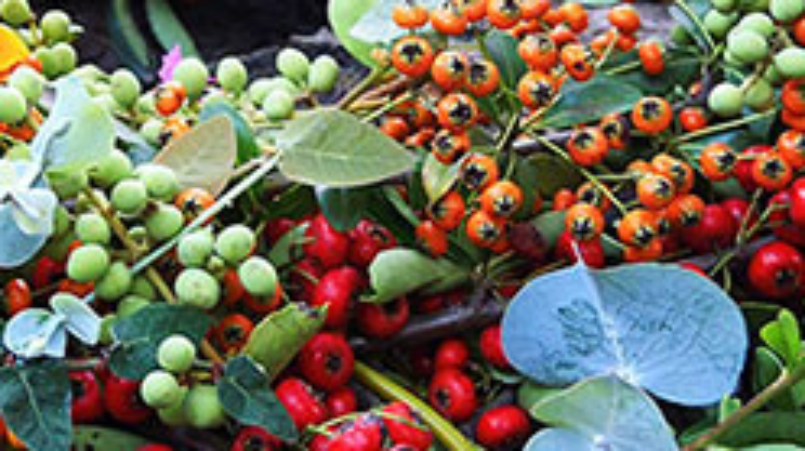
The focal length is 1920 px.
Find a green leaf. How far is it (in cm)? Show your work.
Location: (628, 329)
Endpoints: (504, 319), (744, 342)
Apparent span = √((744 − 504)² + (342 − 319)²) = 241 px
True span ≈ 4.1 cm
Distance from the camera = focal length × true span ÷ apparent span = 1920 × 4.1 ÷ 241 = 32.7 cm
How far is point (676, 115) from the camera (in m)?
0.367
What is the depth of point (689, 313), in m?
0.326
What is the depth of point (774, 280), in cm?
35.3
